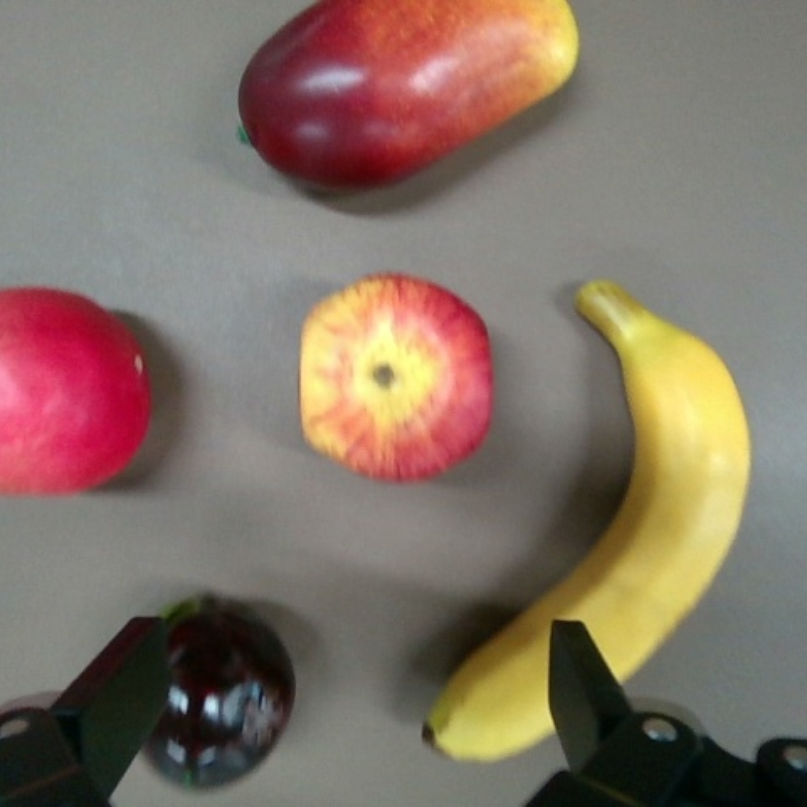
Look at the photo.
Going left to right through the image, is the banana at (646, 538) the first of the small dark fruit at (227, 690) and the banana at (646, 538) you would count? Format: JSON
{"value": "no"}
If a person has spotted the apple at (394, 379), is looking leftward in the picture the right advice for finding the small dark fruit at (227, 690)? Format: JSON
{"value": "yes"}
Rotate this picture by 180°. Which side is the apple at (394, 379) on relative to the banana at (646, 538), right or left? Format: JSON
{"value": "right"}
